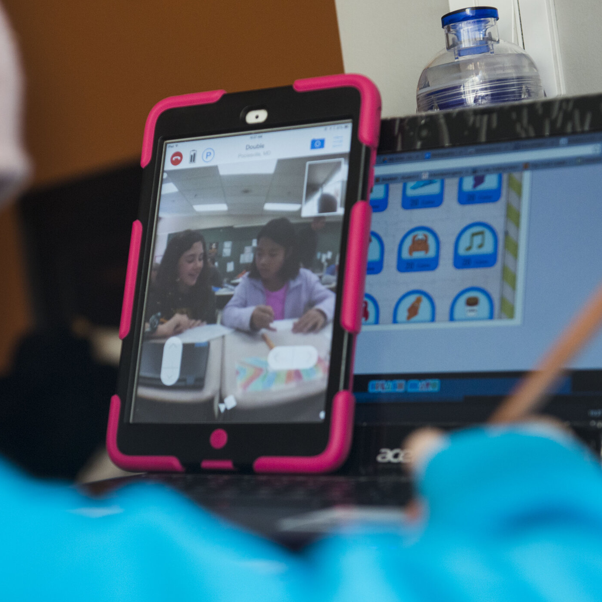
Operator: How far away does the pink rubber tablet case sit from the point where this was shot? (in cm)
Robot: 80.6
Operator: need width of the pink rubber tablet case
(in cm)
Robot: 13.7
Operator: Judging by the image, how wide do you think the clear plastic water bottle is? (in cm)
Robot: 6.8
